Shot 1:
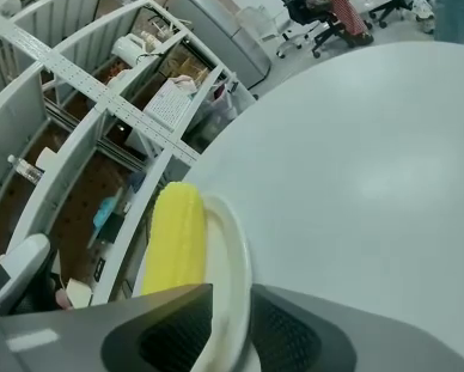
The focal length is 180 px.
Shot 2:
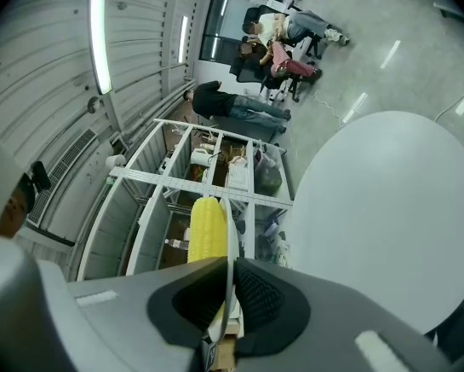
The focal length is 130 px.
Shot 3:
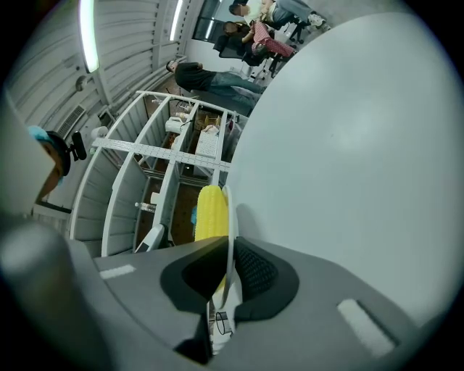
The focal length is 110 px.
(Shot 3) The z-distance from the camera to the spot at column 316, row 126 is 0.077 m.
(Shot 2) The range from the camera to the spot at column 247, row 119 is 1.854 m.
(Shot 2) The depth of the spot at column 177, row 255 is 1.262 m.
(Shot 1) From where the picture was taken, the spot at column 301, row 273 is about 0.093 m away.
